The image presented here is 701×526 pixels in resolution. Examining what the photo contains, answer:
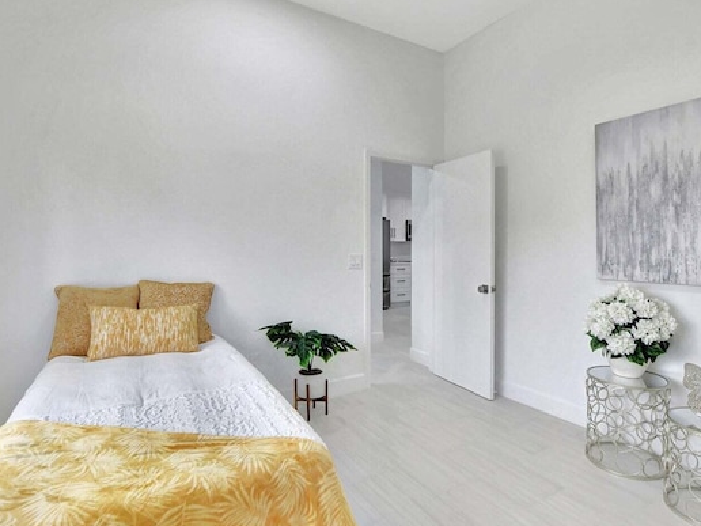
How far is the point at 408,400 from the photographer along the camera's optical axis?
3.19 meters

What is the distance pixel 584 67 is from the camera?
260 cm

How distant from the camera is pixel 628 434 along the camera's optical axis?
2293 mm

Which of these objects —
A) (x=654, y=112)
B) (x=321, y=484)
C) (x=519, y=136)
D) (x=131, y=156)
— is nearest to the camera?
(x=321, y=484)

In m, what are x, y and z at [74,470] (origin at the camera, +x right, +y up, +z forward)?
(-0.73, -0.55, 1.12)

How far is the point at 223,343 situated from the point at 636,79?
302cm

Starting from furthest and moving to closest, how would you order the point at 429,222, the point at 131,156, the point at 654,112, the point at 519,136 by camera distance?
the point at 429,222 → the point at 519,136 → the point at 131,156 → the point at 654,112

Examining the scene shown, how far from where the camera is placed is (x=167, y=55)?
106 inches

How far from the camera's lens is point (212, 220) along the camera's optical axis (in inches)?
111

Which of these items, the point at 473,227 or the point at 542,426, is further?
the point at 473,227

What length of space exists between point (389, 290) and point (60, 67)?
6176 millimetres

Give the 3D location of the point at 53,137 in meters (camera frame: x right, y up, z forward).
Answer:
(-1.71, 0.72, 2.43)

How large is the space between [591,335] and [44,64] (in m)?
3.55

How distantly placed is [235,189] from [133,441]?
6.39ft

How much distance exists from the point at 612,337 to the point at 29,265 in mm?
3313

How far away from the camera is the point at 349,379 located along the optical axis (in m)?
3.37

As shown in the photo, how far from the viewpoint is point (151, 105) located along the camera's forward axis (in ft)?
8.69

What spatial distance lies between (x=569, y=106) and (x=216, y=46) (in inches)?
98.6

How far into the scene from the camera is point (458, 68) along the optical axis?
11.9 ft

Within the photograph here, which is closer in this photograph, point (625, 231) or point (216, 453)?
point (216, 453)

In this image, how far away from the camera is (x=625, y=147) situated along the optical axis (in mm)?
2324

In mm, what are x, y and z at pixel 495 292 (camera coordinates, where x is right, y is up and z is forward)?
(1229, -252, 3286)
